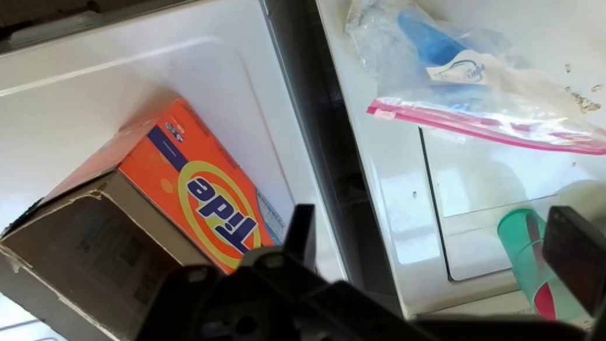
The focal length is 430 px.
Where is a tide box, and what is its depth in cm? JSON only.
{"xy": [157, 209], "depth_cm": 36.8}
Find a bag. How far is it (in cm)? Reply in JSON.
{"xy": [460, 86], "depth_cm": 33.9}
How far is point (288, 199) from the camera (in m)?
0.58
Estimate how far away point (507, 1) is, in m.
0.48
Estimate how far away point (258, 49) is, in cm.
49.2
